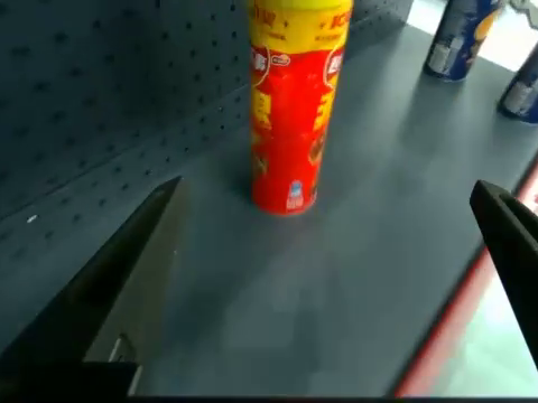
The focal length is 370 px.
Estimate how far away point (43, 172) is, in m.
0.281
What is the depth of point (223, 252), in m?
0.331
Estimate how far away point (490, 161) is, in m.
0.432
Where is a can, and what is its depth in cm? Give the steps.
Location: (455, 55)
Edge pixels: (440, 25), (480, 45)
Size in pixels = sqrt((480 - 440)^2 + (45 - 25)^2) = 45 px
Actual size: about 6.0 cm
Distance from the camera = focal length * actual size / size in pixels = 370 * 6.0 / 45 = 49.3 cm
